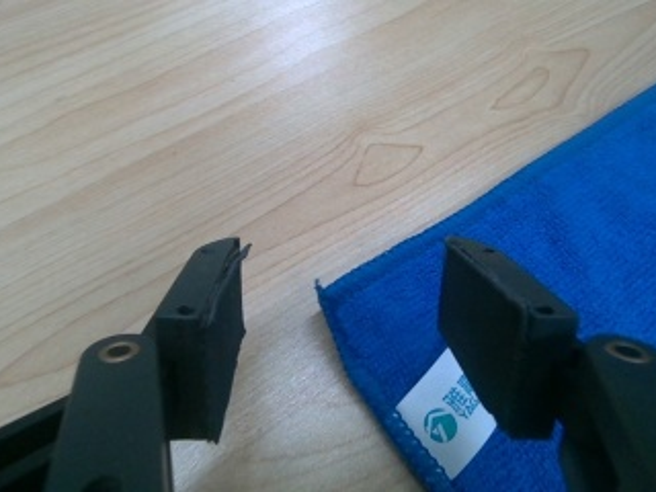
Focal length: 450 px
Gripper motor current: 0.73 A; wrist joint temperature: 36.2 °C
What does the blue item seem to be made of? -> Soft, fuzzy towel-like fabric
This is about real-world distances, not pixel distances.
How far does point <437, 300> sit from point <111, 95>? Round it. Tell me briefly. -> Straight line: 14 cm.
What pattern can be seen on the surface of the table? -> Light wood grain with knot-like shapes
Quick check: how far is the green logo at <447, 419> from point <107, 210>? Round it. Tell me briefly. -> About 12 cm apart.
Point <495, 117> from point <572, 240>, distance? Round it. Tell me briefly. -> About 6 cm.
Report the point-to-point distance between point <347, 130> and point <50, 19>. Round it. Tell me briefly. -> It comes to 14 cm.
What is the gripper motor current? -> 0.73 A
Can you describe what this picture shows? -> Two black gripper fingers are held over the corner of a blue cloth with a white label, which lies on a light wood-look surface.
